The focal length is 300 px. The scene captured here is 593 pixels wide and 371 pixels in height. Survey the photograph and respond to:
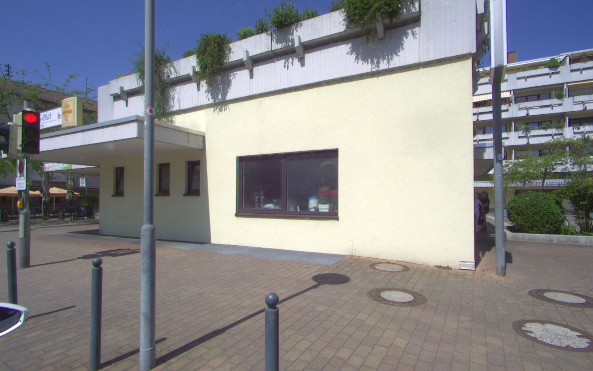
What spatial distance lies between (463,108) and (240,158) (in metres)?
5.43

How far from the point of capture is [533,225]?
392 inches

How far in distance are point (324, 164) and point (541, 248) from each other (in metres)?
6.86

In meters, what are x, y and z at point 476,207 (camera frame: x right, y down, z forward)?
(3.31, 0.28, 5.60)

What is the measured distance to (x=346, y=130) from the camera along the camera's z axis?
6.79 meters

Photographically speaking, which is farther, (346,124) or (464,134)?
(346,124)

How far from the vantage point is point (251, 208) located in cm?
847

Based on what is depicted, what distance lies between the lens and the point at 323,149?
704 centimetres

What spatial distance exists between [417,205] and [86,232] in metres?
11.9

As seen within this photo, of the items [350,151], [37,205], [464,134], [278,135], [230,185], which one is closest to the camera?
[464,134]

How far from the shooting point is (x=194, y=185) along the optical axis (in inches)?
362

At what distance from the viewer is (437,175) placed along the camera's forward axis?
592cm

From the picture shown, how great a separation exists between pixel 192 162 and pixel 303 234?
4.26m

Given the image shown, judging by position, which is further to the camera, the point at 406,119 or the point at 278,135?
the point at 278,135

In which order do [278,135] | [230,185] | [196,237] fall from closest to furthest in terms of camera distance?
[278,135]
[230,185]
[196,237]

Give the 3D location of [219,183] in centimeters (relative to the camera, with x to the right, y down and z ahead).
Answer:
(-218, -22, 855)

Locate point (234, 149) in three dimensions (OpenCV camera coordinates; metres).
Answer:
(-1.72, -1.09, 8.32)

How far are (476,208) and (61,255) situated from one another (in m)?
9.03

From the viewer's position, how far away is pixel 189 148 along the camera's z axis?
8.87 metres

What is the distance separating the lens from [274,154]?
7.74m

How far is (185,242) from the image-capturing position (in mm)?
8811

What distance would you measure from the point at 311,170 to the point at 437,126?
2878mm

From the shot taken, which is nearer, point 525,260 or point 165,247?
point 525,260
